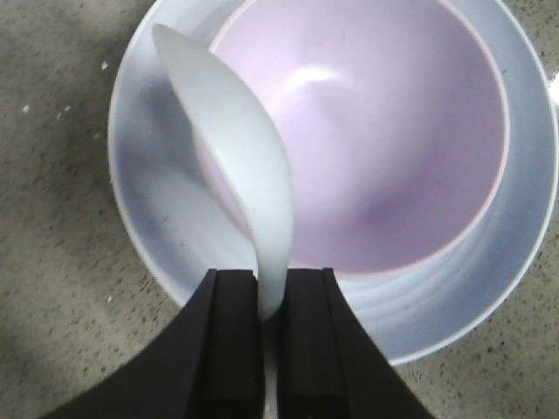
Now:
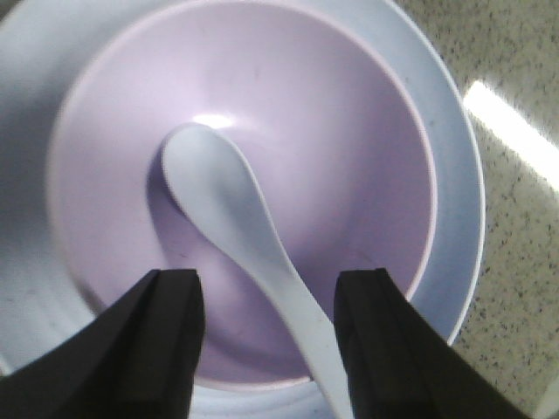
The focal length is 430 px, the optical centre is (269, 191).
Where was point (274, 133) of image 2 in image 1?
[357, 84]
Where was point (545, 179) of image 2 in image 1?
out of view
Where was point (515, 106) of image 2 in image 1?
out of view
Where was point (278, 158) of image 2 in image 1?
[361, 106]
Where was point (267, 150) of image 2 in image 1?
[351, 100]
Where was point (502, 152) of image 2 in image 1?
out of view
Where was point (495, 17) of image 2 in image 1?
out of view
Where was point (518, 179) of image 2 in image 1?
out of view
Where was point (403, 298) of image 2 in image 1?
on the gripper
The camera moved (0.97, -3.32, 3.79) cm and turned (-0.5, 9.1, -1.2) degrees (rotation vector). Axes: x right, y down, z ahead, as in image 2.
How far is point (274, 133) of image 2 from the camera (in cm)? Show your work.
Match in image 1: (357, 84)
Lens distortion: small
Without the rotation = (357, 84) rotated by (0.5, -9.1, 1.2) degrees = (290, 83)
Shift in y = 83 − 133 = -50 px
Pixels from centre = 83 − 191 = -108 px
Depth = (focal length × move down − pixels from centre × move ahead) / shift = (430 × (-3.32) − (-108) × 3.79) / (-50) = (-1427.6 − (-409.32)) / (-50) = -1018.28 / (-50) = 20.4 cm
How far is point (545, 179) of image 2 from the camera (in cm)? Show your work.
Match in image 1: out of view, so can't triangulate
Estimated depth ≈ 25.7 cm
